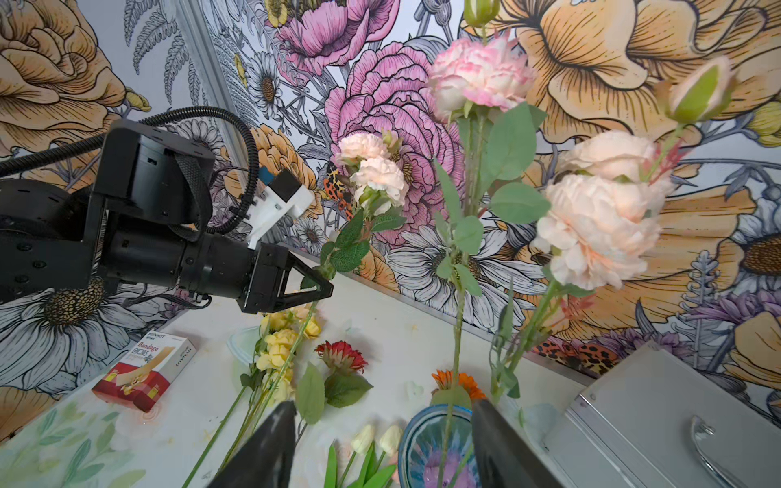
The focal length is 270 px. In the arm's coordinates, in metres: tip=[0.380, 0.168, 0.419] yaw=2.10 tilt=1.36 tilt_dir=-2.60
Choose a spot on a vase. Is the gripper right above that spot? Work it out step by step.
Vase: pixel (424, 432)
Spot straight below the gripper: below the picture
Error right in the picture ≈ 0.028 m
Error up in the picture ≈ 0.070 m
Picture right, in the arm's axes = (cos(yaw), sin(yaw)) = (cos(2.10), sin(2.10)) = (-0.505, 0.863)
Picture up, in the arm's axes = (-sin(yaw), cos(yaw)) = (-0.863, -0.505)
Move = error right · picture right + error up · picture up = 0.028 · (-0.505, 0.863) + 0.070 · (-0.863, -0.505) = (-0.075, -0.011) m
Goal = tip + move = (0.380, 0.168) + (-0.075, -0.011) = (0.305, 0.157) m
Length of the move = √((-0.075)² + (-0.011)²) = 0.076 m
Lined up (within 0.02 m)? 0.076 ≥ 0.02, so no
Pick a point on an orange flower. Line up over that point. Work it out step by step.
Orange flower: pixel (443, 378)
Spot straight below the gripper: below the picture
Error right in the picture ≈ 0.082 m
Error up in the picture ≈ 0.207 m
Picture right, in the arm's axes = (cos(yaw), sin(yaw)) = (cos(2.10), sin(2.10)) = (-0.505, 0.863)
Picture up, in the arm's axes = (-sin(yaw), cos(yaw)) = (-0.863, -0.505)
Move = error right · picture right + error up · picture up = 0.082 · (-0.505, 0.863) + 0.207 · (-0.863, -0.505) = (-0.220, -0.034) m
Goal = tip + move = (0.380, 0.168) + (-0.220, -0.034) = (0.160, 0.134) m
Length of the move = √((-0.220)² + (-0.034)²) = 0.223 m
Lined up already (within 0.02 m)? 0.223 ≥ 0.02, so no
